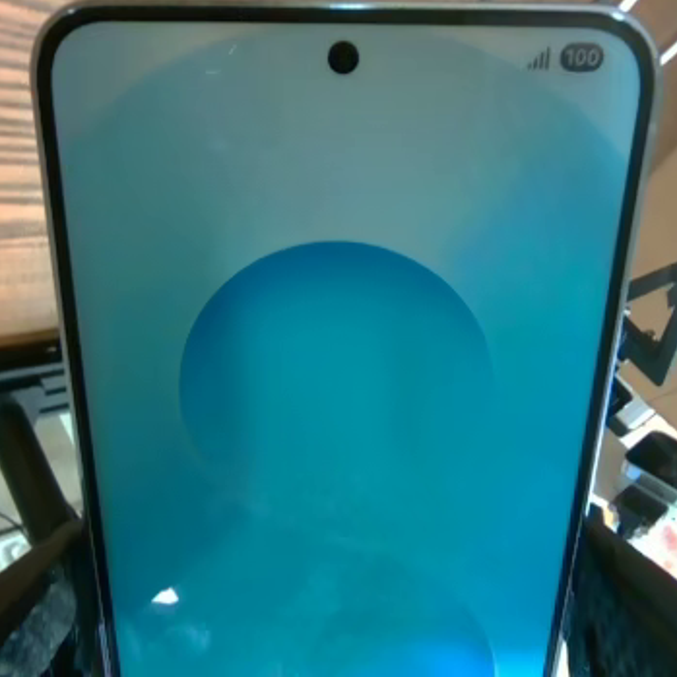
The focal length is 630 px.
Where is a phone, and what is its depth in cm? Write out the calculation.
Pixel: (344, 173)
Endpoints: (64, 339), (615, 339)
Apparent size = 615 - 64 = 551 px
True size ≈ 7.0 cm
Depth = focal length × true size / apparent size = 630 × 7.0 / 551 = 8.0 cm
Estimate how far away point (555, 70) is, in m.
0.069
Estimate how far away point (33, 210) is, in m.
0.307
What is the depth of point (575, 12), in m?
0.068
